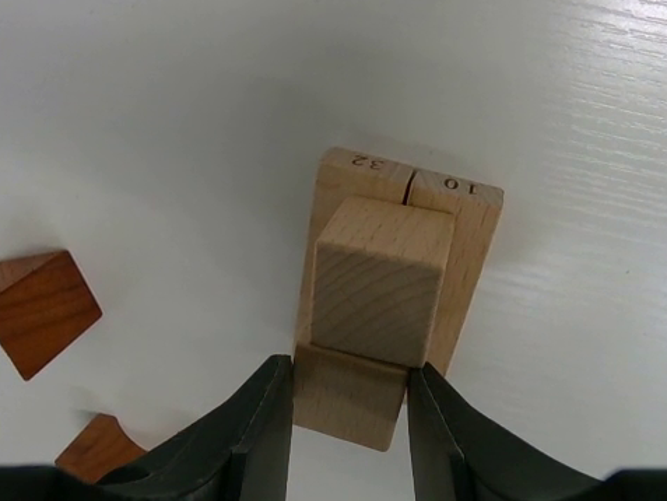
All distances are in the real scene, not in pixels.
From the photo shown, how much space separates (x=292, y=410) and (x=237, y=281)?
61 millimetres

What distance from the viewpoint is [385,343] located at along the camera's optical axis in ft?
0.431

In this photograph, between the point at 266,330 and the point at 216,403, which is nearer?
the point at 266,330

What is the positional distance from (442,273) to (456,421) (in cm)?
3.8

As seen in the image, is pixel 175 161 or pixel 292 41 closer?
pixel 292 41

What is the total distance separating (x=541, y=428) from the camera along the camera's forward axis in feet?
0.600

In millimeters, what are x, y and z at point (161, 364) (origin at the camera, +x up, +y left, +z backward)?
(-46, 69, -222)

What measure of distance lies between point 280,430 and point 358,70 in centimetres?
9.4

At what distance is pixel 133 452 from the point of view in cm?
25.0

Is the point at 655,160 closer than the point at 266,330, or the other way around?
the point at 655,160

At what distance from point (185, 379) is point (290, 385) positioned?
0.352 ft

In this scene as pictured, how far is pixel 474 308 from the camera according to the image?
170 millimetres

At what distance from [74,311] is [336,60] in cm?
13.4

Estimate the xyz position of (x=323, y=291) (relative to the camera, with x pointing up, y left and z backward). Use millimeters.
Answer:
(-10, 2, -130)

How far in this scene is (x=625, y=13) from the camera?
0.126 m

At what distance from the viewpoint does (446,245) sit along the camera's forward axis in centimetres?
12.9

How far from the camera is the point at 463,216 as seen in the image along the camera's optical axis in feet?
0.477

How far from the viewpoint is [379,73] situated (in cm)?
14.8

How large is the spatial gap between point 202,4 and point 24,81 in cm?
6.9

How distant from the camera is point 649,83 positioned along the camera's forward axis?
0.130 meters

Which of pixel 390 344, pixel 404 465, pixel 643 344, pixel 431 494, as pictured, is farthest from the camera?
pixel 404 465

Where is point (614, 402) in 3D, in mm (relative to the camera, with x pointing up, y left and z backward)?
(-49, -91, -170)

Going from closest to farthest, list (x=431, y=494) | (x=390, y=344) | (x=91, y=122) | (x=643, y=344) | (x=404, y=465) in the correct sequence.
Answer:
(x=431, y=494)
(x=390, y=344)
(x=643, y=344)
(x=91, y=122)
(x=404, y=465)
